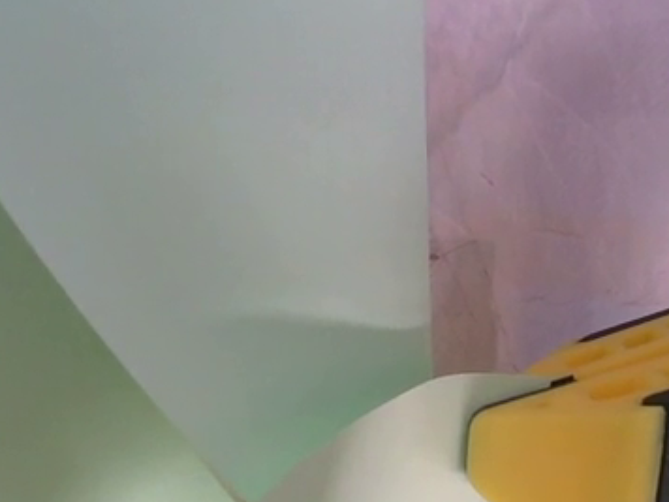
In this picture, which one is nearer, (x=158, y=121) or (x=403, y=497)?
(x=158, y=121)

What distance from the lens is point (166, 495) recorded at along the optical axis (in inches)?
4.42

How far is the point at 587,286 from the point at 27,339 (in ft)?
0.480

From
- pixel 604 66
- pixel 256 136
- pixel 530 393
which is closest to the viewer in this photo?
pixel 256 136

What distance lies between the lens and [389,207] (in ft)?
0.459

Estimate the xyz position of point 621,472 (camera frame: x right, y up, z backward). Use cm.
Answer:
(4.6, -3.5, -11.1)

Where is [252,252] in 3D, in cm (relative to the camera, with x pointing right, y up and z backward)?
(-1.3, 0.0, -11.9)

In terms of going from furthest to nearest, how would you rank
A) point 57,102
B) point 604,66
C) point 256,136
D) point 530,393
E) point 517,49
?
point 604,66 > point 517,49 > point 530,393 > point 256,136 > point 57,102

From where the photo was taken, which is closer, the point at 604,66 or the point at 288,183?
the point at 288,183

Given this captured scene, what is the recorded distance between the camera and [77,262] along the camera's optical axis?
0.101 metres

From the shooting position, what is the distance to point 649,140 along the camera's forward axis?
0.697ft

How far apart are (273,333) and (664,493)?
68 mm

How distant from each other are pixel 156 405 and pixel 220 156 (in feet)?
0.124

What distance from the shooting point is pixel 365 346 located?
0.456 ft

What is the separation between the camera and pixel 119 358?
4.16 inches

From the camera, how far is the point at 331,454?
13.2 centimetres

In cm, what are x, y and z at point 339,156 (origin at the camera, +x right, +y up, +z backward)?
(0.1, 1.6, -13.0)

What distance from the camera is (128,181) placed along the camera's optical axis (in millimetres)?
104

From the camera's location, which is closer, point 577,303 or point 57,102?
point 57,102

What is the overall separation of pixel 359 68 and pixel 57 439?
0.251 feet

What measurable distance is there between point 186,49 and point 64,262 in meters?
0.034

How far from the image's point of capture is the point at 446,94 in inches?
5.81

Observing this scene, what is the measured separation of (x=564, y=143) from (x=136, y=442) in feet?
0.409
